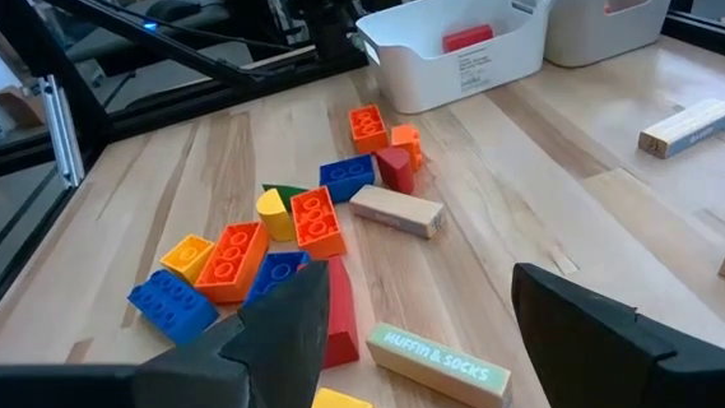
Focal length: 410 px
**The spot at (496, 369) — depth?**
7.5 in from the camera.

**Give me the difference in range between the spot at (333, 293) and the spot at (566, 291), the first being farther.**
6.4 in farther.

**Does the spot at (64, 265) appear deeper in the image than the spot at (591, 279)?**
yes

